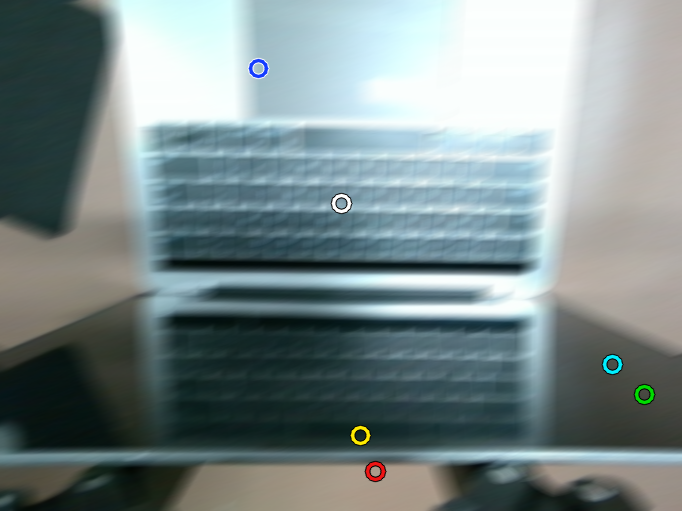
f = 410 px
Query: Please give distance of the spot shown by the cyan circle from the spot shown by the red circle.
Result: Around 229 mm.
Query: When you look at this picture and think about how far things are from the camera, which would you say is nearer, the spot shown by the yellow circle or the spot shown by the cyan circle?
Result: The spot shown by the yellow circle.
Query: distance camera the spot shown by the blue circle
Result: Around 269 mm.
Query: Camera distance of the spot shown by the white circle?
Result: Around 290 mm.
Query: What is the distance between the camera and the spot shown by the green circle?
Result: Around 160 mm.
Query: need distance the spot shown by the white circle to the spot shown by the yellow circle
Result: Around 179 mm.
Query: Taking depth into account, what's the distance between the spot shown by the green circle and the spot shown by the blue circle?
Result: Around 272 mm.
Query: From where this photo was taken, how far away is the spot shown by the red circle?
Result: Around 349 mm.
